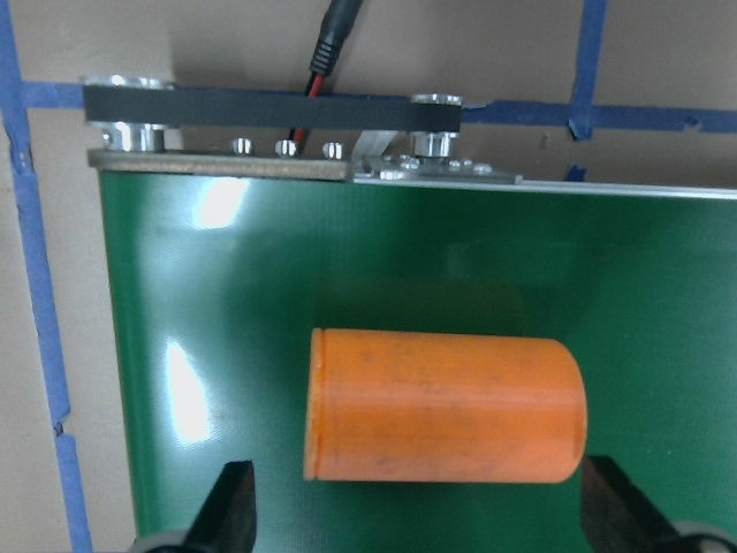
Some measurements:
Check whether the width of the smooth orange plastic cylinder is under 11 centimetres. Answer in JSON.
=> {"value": true}
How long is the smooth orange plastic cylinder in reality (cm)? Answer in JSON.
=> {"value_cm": 8.3}
